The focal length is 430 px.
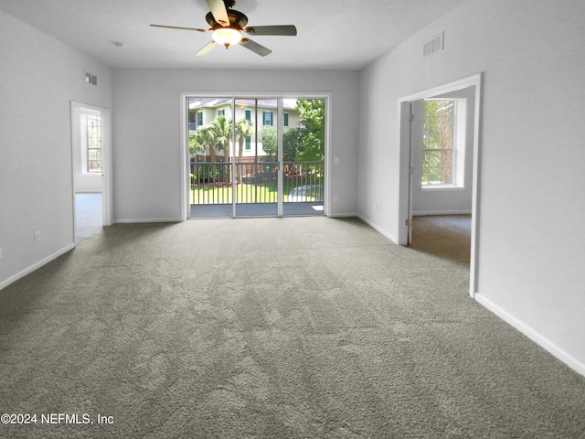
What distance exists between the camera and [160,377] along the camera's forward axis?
94.7 inches

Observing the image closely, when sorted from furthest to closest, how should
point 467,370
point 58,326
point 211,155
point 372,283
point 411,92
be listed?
point 211,155 → point 411,92 → point 372,283 → point 58,326 → point 467,370

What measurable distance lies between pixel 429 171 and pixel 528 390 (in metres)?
6.53

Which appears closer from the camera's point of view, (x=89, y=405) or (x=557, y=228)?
(x=89, y=405)

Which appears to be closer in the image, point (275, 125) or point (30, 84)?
point (30, 84)

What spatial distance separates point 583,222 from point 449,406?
4.31 ft

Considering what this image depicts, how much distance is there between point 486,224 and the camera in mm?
3490

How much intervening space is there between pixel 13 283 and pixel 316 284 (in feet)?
9.46

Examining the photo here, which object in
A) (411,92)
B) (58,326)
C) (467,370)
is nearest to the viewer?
(467,370)

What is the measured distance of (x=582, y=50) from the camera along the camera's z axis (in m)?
2.44

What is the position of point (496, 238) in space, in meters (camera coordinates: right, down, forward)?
(1.60, 0.15, 3.36)

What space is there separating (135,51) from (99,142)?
287 inches

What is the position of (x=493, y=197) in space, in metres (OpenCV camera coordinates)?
(1.58, -0.18, 3.39)

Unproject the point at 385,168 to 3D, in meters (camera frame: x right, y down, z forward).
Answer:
(1.34, -0.73, 6.21)

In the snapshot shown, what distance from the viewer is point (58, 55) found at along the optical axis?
509 cm

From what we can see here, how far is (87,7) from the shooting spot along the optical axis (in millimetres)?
4023

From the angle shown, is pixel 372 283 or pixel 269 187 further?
pixel 269 187

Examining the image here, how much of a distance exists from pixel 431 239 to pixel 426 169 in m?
2.70

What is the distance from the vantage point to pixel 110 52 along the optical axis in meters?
5.85

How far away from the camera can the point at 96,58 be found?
245 inches

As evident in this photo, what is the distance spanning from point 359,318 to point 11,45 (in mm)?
4137

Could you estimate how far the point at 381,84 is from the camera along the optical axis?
20.5 ft

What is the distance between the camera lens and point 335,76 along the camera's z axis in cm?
739
